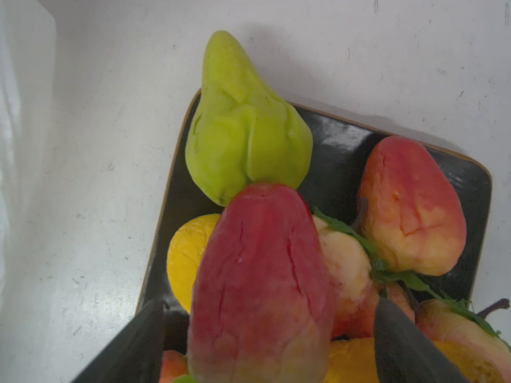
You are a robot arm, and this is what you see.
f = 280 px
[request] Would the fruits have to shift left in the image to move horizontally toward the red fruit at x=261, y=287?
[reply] Yes.
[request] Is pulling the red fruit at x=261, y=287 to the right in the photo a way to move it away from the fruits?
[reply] No.
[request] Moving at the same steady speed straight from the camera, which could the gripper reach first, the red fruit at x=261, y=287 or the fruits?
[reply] The red fruit.
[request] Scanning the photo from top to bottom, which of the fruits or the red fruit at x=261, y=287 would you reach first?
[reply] The fruits.
